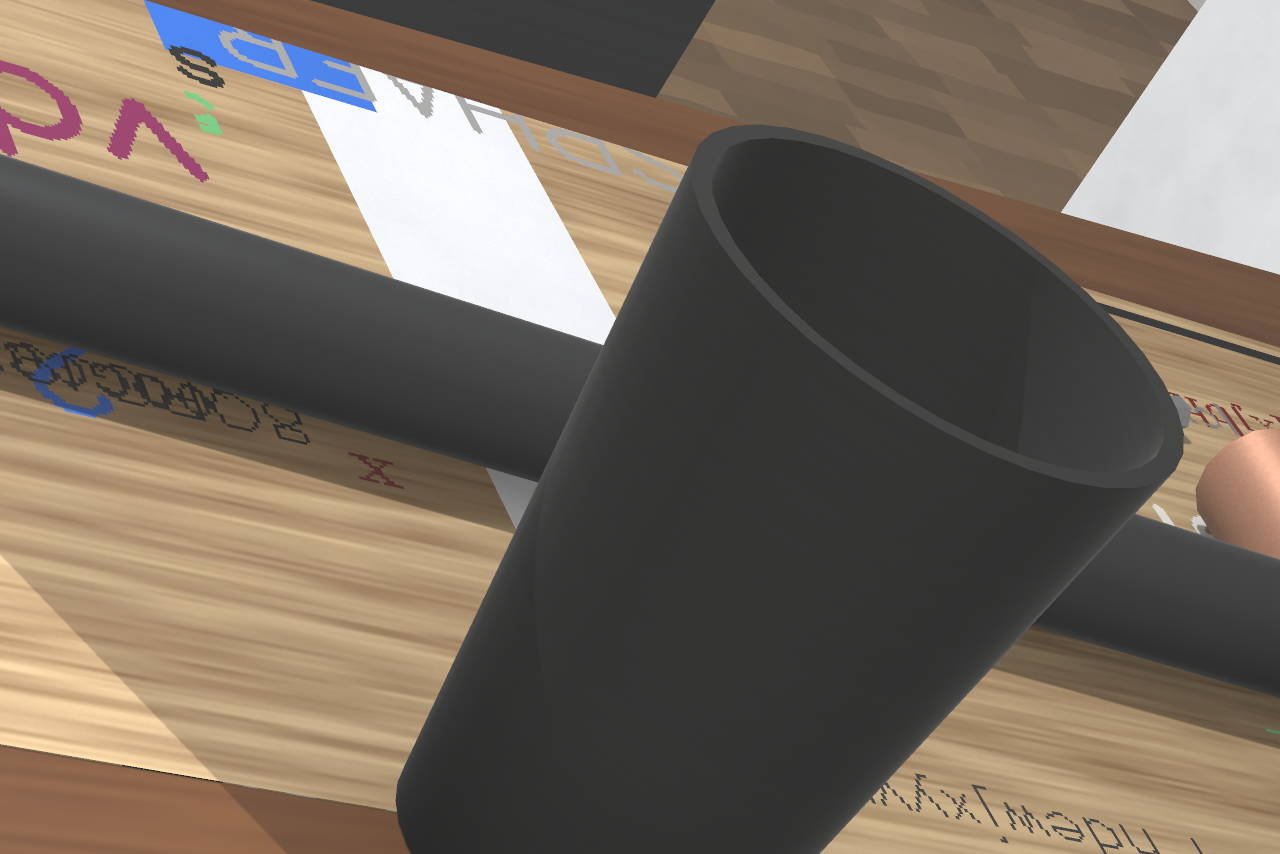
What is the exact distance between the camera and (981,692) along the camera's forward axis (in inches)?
23.76

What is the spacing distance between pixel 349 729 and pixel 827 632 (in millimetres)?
89

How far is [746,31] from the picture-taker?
322.0cm

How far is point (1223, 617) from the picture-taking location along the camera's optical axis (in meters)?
0.633

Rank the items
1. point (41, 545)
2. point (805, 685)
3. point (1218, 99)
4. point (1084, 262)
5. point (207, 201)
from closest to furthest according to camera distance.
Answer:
1. point (805, 685)
2. point (41, 545)
3. point (207, 201)
4. point (1084, 262)
5. point (1218, 99)

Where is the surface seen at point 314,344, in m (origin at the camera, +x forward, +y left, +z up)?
(0.541, 0.050, 0.013)

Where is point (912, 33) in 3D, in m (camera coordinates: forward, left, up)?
(3.457, -0.268, 0.387)

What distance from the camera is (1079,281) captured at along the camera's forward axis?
78.8 centimetres

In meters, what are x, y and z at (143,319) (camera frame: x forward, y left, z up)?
(0.528, 0.075, 0.016)

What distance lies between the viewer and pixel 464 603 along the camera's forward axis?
1.769 feet

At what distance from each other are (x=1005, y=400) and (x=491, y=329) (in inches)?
4.18

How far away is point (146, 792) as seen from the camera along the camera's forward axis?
0.460 meters

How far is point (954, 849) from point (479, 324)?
11.2 cm

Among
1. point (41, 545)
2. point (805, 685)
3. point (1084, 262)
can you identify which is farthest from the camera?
point (1084, 262)

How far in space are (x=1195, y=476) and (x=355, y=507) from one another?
245mm

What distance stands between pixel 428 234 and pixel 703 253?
209mm

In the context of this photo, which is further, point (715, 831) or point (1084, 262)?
point (1084, 262)

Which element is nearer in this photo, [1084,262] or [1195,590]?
[1195,590]

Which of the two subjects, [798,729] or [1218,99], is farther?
[1218,99]

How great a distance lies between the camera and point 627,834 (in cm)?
45.8

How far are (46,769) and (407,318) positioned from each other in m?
0.121

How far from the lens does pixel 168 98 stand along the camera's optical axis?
0.626 metres

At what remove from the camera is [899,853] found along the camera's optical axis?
0.546 meters
